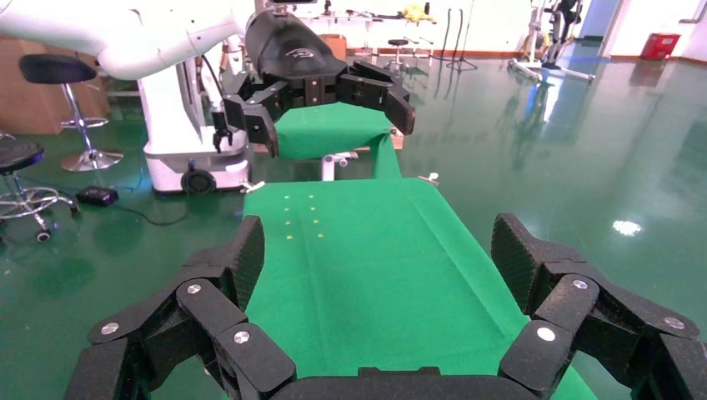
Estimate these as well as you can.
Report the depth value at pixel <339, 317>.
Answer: 66 cm
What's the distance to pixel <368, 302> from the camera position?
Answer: 69 cm
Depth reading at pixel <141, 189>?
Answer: 199 cm
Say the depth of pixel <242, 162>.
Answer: 185 cm
